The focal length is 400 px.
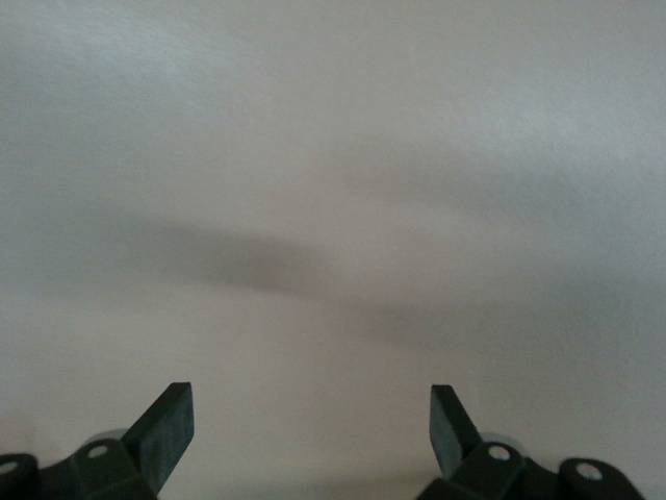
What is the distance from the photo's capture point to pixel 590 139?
0.751 ft

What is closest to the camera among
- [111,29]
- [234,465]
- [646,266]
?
[111,29]

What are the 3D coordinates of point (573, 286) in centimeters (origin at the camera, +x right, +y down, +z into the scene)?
(15.3, 2.1, 25.8)

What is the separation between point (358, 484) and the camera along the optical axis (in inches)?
12.30

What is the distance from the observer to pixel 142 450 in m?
0.114

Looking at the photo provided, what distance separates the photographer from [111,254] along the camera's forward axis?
253 millimetres

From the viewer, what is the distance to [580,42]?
21.3cm

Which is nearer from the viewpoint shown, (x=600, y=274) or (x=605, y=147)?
(x=605, y=147)

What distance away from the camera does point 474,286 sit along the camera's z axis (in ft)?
0.847

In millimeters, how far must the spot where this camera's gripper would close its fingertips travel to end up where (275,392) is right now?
129

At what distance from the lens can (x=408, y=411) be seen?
11.40 inches

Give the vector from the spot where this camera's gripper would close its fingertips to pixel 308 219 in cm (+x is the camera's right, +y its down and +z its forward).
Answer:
(-0.6, -8.4, 8.1)

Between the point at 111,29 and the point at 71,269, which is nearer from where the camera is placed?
the point at 111,29

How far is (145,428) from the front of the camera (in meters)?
0.117

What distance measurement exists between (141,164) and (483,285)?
0.222 meters

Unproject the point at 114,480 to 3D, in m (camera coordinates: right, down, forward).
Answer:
(-0.050, 0.051, 0.089)

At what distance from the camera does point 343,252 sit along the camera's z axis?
0.824ft

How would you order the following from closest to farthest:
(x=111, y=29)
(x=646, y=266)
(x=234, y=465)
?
(x=111, y=29) → (x=646, y=266) → (x=234, y=465)

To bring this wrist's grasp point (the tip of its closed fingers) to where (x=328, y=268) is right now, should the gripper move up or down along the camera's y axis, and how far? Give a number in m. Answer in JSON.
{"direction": "up", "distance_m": 0.054}

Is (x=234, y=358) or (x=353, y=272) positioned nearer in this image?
(x=353, y=272)

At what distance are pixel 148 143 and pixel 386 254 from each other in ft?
0.509

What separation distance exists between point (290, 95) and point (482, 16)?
109 millimetres

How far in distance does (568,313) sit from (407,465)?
163mm

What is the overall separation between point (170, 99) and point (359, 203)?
0.122 meters

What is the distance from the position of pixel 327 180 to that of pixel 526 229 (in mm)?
125

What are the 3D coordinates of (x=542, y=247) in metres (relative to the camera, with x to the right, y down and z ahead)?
(0.128, -0.004, 0.250)

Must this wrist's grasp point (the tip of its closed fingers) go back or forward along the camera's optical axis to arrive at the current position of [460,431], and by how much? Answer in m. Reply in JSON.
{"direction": "back", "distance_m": 0.049}
